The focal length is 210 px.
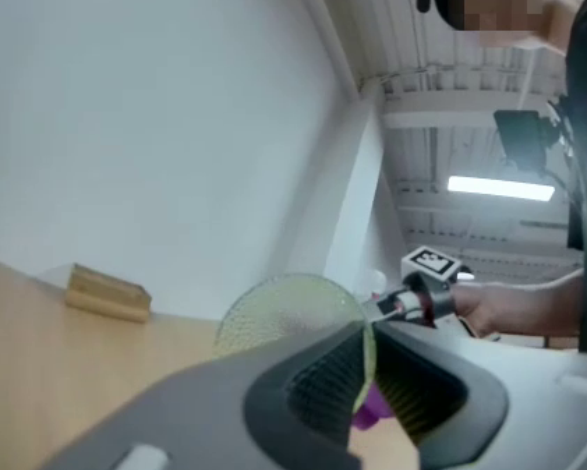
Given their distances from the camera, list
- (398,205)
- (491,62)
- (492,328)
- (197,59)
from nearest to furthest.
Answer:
(492,328)
(197,59)
(491,62)
(398,205)

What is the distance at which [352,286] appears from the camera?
4.632 ft

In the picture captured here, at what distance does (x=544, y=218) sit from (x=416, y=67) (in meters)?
2.89

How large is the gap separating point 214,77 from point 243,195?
49.8cm

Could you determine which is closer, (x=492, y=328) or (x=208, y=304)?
(x=492, y=328)

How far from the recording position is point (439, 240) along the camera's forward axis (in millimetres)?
3454

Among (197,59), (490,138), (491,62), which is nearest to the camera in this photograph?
(197,59)

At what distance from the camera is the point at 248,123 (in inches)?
34.84

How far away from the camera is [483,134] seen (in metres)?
1.48

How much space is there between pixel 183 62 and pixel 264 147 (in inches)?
19.56

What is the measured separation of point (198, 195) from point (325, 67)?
123.7cm

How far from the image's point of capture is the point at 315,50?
1.10m

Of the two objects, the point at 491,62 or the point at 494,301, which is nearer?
the point at 494,301

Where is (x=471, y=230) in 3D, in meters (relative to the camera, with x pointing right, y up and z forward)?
(3.007, 0.029, 2.746)

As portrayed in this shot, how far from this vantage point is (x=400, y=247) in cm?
378.0

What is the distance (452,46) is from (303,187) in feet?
5.35

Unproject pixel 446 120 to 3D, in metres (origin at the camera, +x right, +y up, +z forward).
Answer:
(1.264, 0.999, 1.323)

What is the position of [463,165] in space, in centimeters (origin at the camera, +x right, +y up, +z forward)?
(212.1, 89.7, 200.4)

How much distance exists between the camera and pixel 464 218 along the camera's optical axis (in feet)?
8.57

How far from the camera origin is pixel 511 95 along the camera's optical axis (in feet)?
3.09

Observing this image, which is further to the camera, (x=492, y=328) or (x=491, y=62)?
(x=491, y=62)

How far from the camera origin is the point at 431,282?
0.20 metres

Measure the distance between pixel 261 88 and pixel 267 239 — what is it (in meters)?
0.73
